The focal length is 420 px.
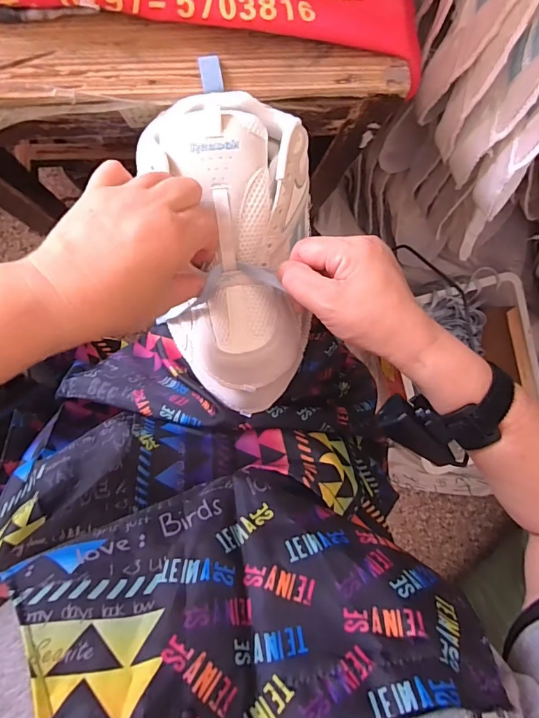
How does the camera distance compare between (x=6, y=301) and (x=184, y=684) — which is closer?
(x=184, y=684)

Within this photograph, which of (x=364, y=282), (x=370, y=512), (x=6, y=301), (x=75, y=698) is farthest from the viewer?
(x=370, y=512)

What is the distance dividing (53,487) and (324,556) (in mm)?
231

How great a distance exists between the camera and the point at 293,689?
19.3cm

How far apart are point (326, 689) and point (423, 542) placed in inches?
32.22

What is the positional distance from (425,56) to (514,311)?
17.35 inches

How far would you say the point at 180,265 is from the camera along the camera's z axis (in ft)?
0.872

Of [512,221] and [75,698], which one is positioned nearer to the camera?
[75,698]

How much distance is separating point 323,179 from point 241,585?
453mm

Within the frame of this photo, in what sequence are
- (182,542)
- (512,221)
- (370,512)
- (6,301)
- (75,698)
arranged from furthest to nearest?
1. (512,221)
2. (370,512)
3. (182,542)
4. (6,301)
5. (75,698)

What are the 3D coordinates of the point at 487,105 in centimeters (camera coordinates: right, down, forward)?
(21.3, -24.8, 41.6)

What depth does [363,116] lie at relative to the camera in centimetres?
39.5

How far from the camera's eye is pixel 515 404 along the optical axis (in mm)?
302

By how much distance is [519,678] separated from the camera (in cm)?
22.9

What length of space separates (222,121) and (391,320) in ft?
0.595

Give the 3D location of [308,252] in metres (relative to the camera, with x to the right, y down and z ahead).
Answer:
(0.029, -0.078, 0.312)

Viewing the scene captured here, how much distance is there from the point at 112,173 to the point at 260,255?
0.117 metres

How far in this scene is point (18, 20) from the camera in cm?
30.8

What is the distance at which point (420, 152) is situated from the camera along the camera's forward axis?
0.610 m

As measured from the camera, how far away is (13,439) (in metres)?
0.392

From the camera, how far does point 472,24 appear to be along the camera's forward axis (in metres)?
0.387

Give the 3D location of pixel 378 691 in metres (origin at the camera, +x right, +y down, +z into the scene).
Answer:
(0.049, 0.149, 0.191)

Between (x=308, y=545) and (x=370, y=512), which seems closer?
(x=308, y=545)
